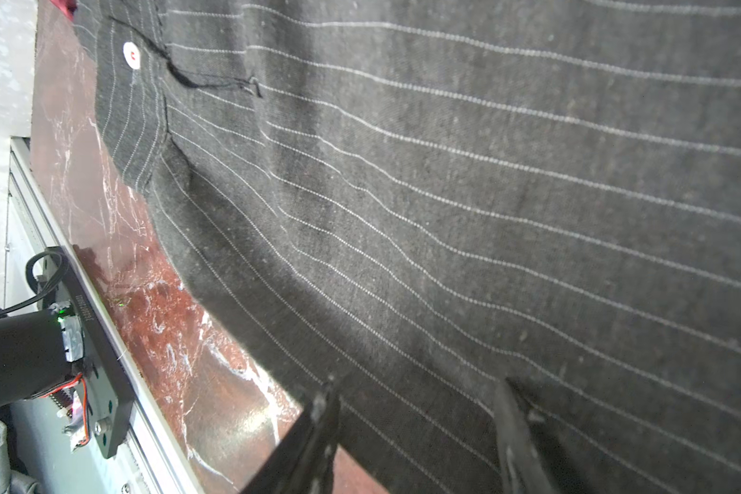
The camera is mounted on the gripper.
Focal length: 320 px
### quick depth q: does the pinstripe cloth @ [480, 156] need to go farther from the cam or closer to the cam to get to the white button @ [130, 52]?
Farther.

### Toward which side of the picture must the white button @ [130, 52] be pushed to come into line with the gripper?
Right.

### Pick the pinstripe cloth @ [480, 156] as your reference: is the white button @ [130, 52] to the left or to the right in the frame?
Left.

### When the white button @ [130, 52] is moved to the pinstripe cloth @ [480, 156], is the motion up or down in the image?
Down.

